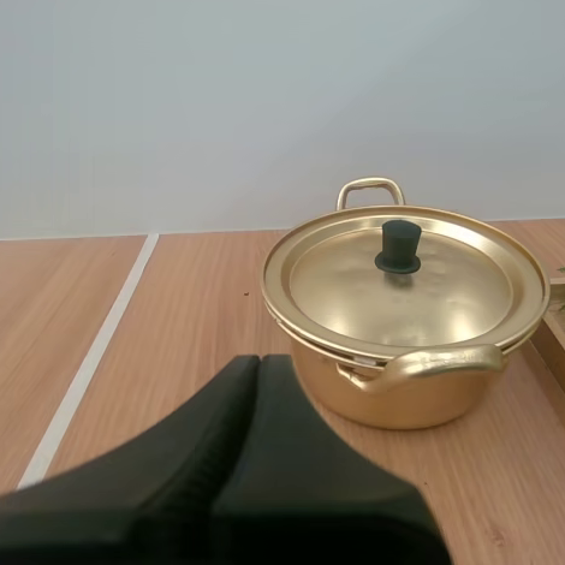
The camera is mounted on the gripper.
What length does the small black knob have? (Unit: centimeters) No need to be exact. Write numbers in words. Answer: three centimetres
